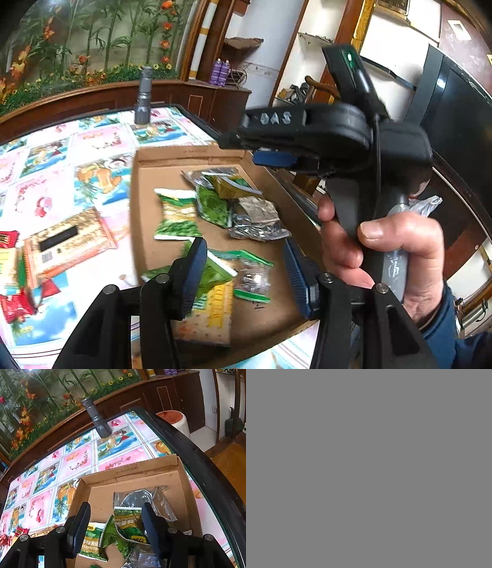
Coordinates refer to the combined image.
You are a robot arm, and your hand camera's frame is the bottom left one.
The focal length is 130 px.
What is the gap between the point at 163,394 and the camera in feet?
3.602

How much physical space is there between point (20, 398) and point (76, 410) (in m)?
0.624

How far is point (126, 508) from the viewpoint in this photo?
177 mm

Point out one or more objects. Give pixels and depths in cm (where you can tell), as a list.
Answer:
- grey flashlight (96, 417): 39.5 cm
- table (75, 461): 41.3 cm
- shallow cardboard box (134, 471): 24.9 cm
- wooden chair (243, 463)

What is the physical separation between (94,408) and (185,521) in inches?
15.38

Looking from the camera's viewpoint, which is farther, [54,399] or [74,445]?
[54,399]

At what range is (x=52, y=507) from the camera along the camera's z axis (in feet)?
0.983

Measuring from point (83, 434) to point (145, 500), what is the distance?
0.438m

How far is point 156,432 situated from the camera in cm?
34.9

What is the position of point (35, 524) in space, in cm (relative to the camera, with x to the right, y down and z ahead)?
(-24.5, 16.0, 27.8)

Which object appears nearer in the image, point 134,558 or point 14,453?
point 134,558

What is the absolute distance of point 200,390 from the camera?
1054mm

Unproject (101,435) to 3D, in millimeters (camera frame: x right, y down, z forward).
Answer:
(-76, -116, 442)

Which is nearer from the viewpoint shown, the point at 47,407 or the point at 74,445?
the point at 74,445

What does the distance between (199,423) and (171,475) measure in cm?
151.4

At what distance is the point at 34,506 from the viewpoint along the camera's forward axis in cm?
33.6

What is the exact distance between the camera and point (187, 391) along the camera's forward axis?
104.7 centimetres

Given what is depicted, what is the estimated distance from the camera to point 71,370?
34.82 inches
